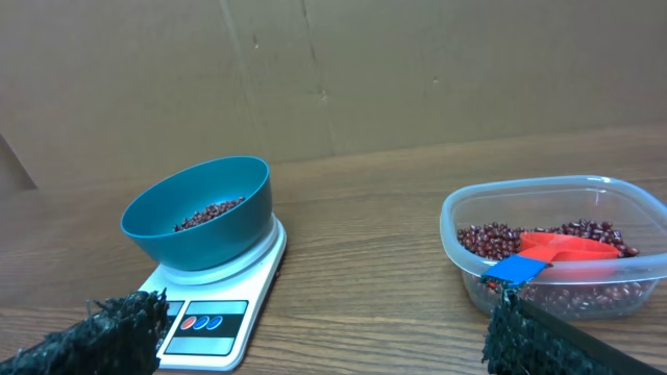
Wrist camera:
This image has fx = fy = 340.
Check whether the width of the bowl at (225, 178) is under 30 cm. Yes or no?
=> yes
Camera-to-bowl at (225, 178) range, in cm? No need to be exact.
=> The z-distance from the camera to the bowl at (225, 178) is 45 cm.
